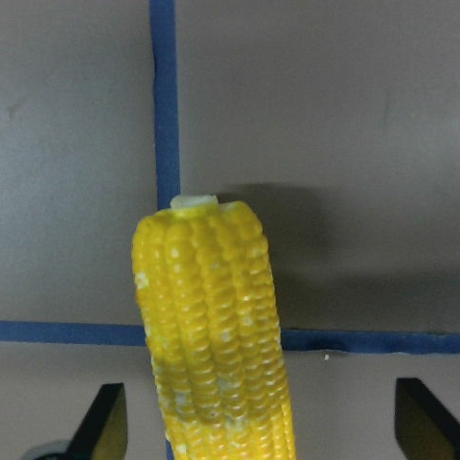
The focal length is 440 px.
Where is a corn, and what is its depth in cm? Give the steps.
Pixel: (202, 270)
Opposite edges: (147, 340), (278, 322)
Apparent size = √((278 − 147)² + (340 − 322)²) = 132 px
Actual size ≈ 4.5 cm
Depth = focal length × actual size ÷ apparent size = 440 × 4.5 ÷ 132 = 15.0 cm
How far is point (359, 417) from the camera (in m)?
0.197
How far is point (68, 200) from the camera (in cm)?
19.0
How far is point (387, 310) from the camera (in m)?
0.187
